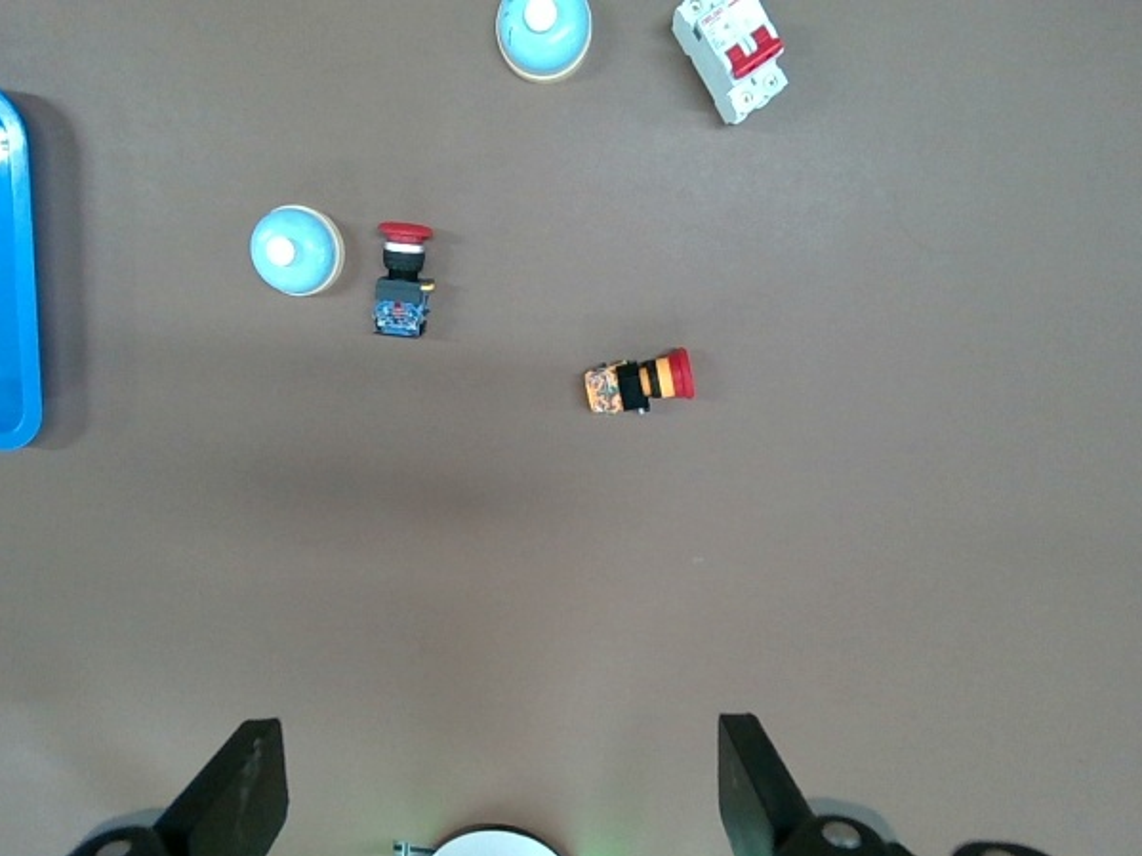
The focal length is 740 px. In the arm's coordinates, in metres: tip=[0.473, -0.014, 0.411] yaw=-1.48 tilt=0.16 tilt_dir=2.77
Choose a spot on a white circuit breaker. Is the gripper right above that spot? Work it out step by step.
White circuit breaker: pixel (729, 39)
Where the gripper would land: (570, 397)
Error right in the image ≈ 0.098 m
Error up in the image ≈ 0.228 m
Image right, in the arm's axes = (cos(yaw), sin(yaw)) = (cos(-1.48), sin(-1.48)) = (0.091, -0.996)
Image up, in the arm's axes = (-sin(yaw), cos(yaw)) = (0.996, 0.091)
Move = error right · image right + error up · image up = 0.098 · (0.091, -0.996) + 0.228 · (0.996, 0.091) = (0.236, -0.077) m
New position = tip + move = (0.473, -0.014) + (0.236, -0.077) = (0.709, -0.091) m
Length of the move = √(0.236² + (-0.077)²) = 0.248 m
Lined up (within 0.02 m)? 0.248 ≥ 0.02, so no
